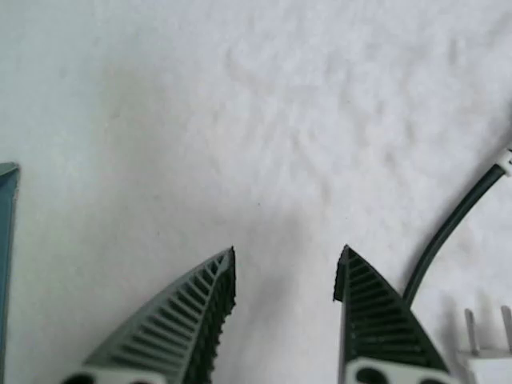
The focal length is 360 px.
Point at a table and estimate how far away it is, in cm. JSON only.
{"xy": [280, 120], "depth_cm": 15.9}
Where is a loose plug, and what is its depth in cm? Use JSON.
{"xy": [490, 355], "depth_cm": 13.1}
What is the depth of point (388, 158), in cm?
14.7
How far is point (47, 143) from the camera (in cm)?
18.1
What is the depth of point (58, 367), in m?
0.163
